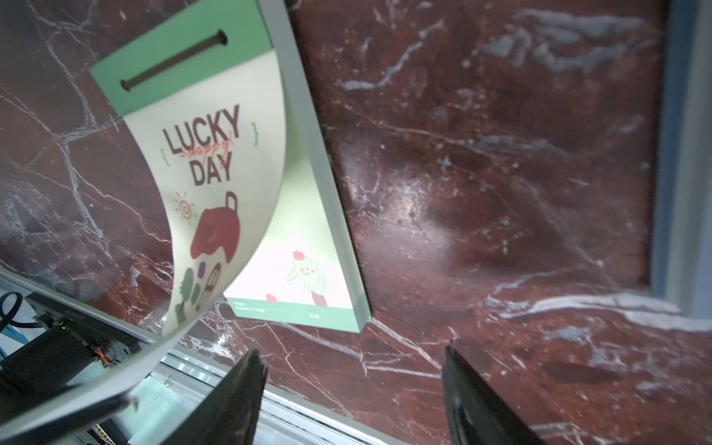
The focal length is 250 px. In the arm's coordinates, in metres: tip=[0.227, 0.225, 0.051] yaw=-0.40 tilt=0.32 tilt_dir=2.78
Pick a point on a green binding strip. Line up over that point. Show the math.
Green binding strip: at (233, 16)
Spot straight below the gripper: (378, 280)
Error right in the picture ≈ -0.048 m
Error up in the picture ≈ 0.106 m
Picture right, in the arm's axes = (cos(yaw), sin(yaw)) = (cos(-0.40), sin(-0.40)) = (0.921, -0.389)
Picture up, in the arm's axes = (-sin(yaw), cos(yaw)) = (0.389, 0.921)
Move = error right * picture right + error up * picture up = -0.048 * (0.921, -0.389) + 0.106 * (0.389, 0.921) = (-0.003, 0.116) m
New position = tip + move = (0.227, 0.225) + (-0.003, 0.116) = (0.224, 0.341) m
Length of the move = sqrt((-0.003)^2 + 0.116^2) = 0.116 m
Lined up before the move (within 0.02 m)? 0.116 >= 0.02, so no
